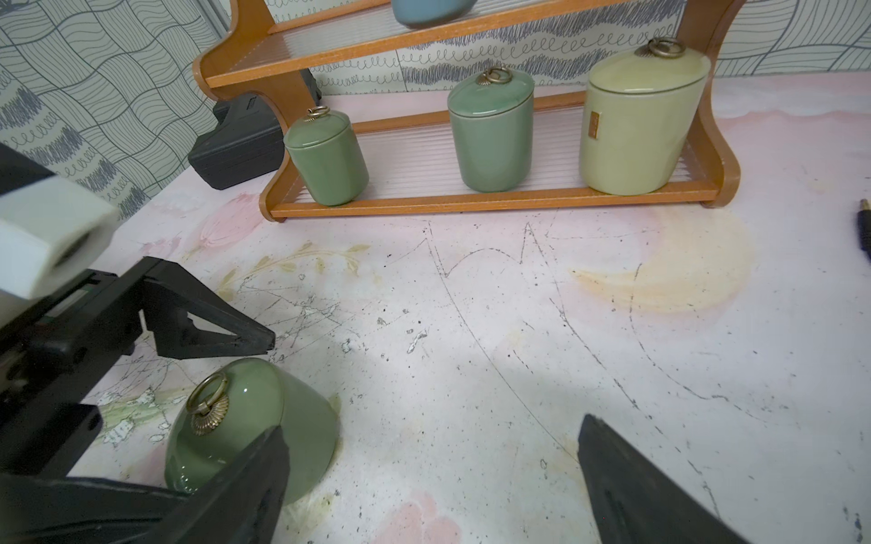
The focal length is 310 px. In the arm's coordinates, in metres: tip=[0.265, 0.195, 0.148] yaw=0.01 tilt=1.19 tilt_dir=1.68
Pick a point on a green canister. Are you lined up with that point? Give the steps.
Green canister: pixel (491, 99)
Where the gripper would land if lowered straight down: (478, 497)
Gap right in the image ≈ 0.045 m
Gap up in the image ≈ 0.250 m
Image right, in the arm's axes = (cos(yaw), sin(yaw)) = (cos(0.01), sin(0.01)) = (1.000, 0.010)
Image up, in the arm's axes = (-sin(yaw), cos(yaw)) = (-0.010, 1.000)
Move = gap right × image right + gap up × image up = 0.045 × (1.000, 0.010) + 0.250 × (-0.010, 1.000) = (0.042, 0.250) m
Goal = tip + move = (0.265, 0.195) + (0.042, 0.250) = (0.307, 0.445) m
Distance to move = √(0.042² + 0.250²) = 0.254 m
Lined up (within 0.02 m)? 0.254 ≥ 0.02, so no
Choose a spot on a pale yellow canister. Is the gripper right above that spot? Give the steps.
Pale yellow canister: pixel (645, 87)
Where the gripper would land if lowered straight down: (478, 497)
Gap right in the image ≈ 0.149 m
Gap up in the image ≈ 0.209 m
Image right, in the arm's axes = (cos(yaw), sin(yaw)) = (cos(0.01), sin(0.01)) = (1.000, 0.010)
Image up, in the arm's axes = (-sin(yaw), cos(yaw)) = (-0.010, 1.000)
Move = gap right × image right + gap up × image up = 0.149 × (1.000, 0.010) + 0.209 × (-0.010, 1.000) = (0.147, 0.210) m
Goal = tip + move = (0.265, 0.195) + (0.147, 0.210) = (0.412, 0.405) m
Distance to move = √(0.147² + 0.210²) = 0.256 m
Lined up (within 0.02 m)? 0.256 ≥ 0.02, so no
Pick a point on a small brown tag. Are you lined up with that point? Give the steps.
Small brown tag: pixel (594, 114)
Where the gripper would land if lowered straight down: (478, 497)
Gap right in the image ≈ 0.124 m
Gap up in the image ≈ 0.226 m
Image right, in the arm's axes = (cos(yaw), sin(yaw)) = (cos(0.01), sin(0.01)) = (1.000, 0.010)
Image up, in the arm's axes = (-sin(yaw), cos(yaw)) = (-0.010, 1.000)
Move = gap right × image right + gap up × image up = 0.124 × (1.000, 0.010) + 0.226 × (-0.010, 1.000) = (0.122, 0.227) m
Goal = tip + move = (0.265, 0.195) + (0.122, 0.227) = (0.387, 0.422) m
Distance to move = √(0.122² + 0.227²) = 0.258 m
Lined up (within 0.02 m)? 0.258 ≥ 0.02, so no
